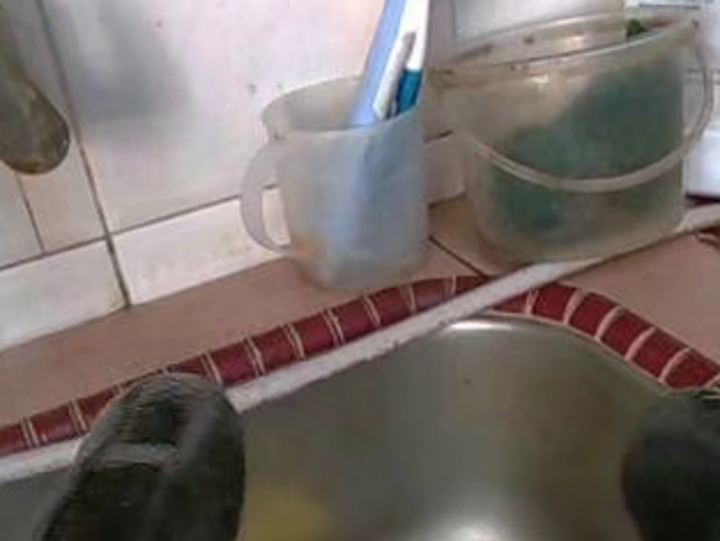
Compare the spot at pixel column 189, row 24 with the spot at pixel column 148, row 521: which one is closer to the camera? Return JSON.
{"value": "spot at pixel column 148, row 521"}
distance camera the spot at pixel column 330, row 381
Answer in meters. Return JSON.
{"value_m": 0.384}
Report the depth value at the spot at pixel column 594, row 277. Answer in meters. Return JSON.
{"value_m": 0.410}
Which is farther out, the spot at pixel column 215, row 477 or the spot at pixel column 387, row 450? Return JSON.
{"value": "spot at pixel column 387, row 450"}
What distance separates the spot at pixel column 672, row 286 from the camera? Answer in meters. Return JSON.
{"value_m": 0.395}
